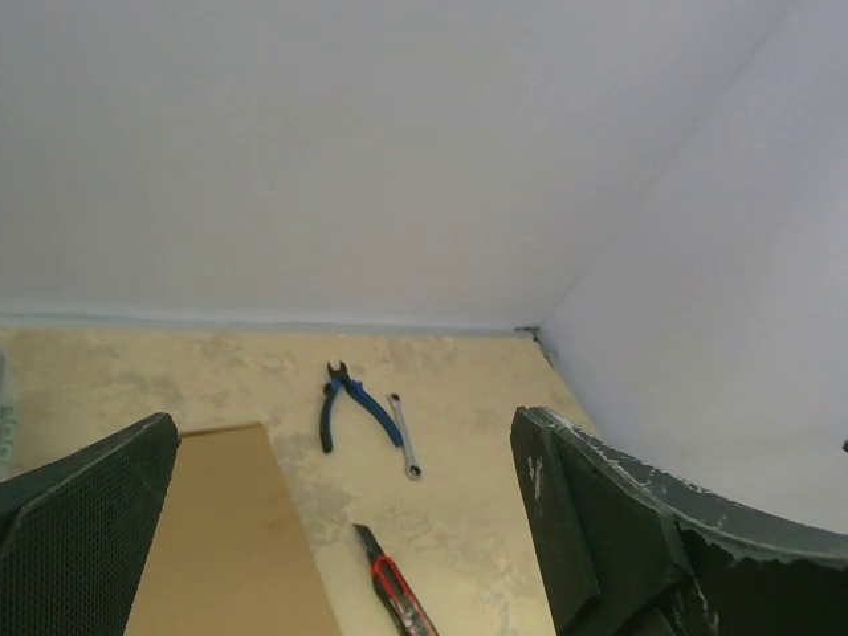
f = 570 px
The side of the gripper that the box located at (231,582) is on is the left.
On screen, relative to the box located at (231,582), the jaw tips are higher.
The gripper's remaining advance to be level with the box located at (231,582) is 8 centimeters.
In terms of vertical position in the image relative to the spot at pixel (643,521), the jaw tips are further up.
